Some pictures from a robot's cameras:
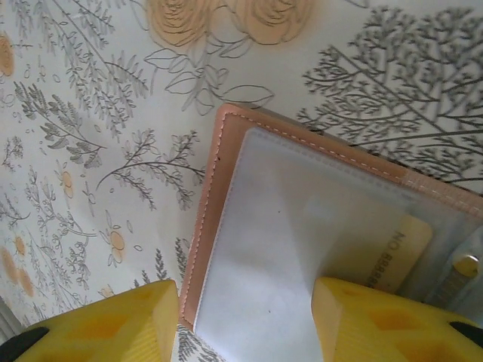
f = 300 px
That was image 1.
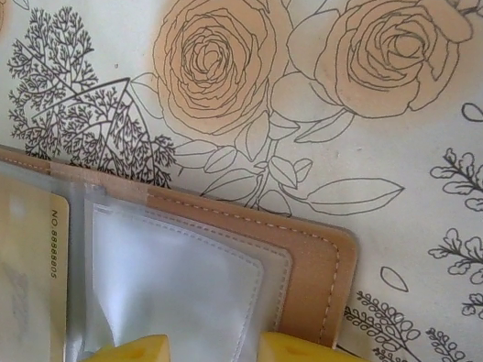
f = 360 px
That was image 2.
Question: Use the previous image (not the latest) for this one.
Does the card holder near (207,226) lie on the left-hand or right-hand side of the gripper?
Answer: left

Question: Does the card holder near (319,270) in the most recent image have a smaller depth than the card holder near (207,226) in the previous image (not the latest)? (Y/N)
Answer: Y

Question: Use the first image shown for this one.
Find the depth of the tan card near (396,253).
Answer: 0.079 metres

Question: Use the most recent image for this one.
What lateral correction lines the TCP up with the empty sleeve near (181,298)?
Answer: 0.010 metres to the left

